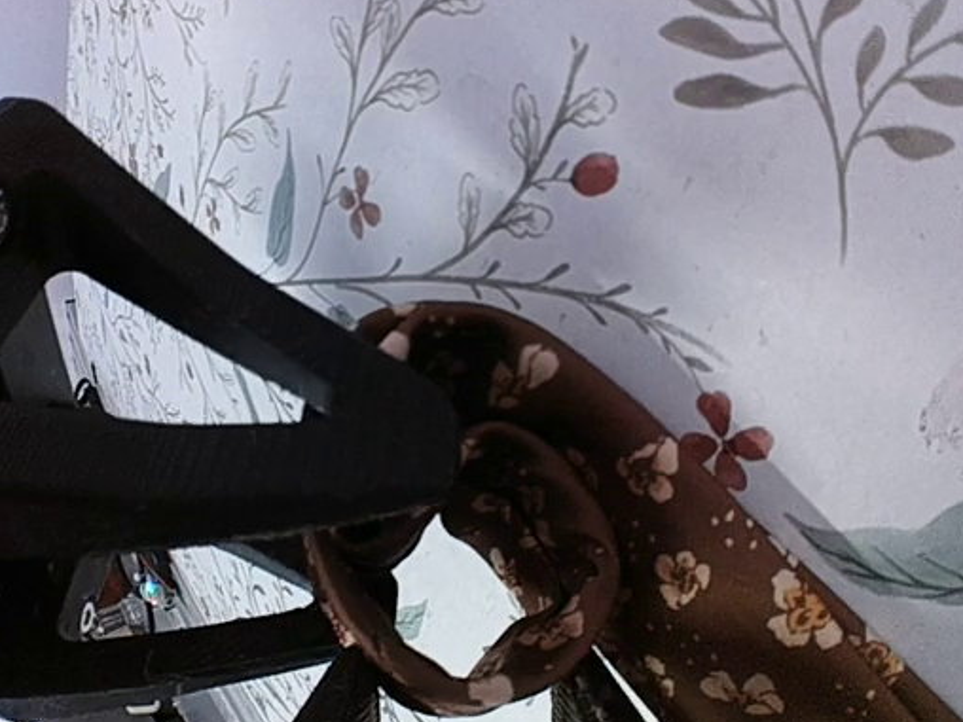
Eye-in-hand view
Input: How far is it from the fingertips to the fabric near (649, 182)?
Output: 0.08 m
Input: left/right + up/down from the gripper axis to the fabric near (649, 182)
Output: right: 0.02 m, up: 0.07 m
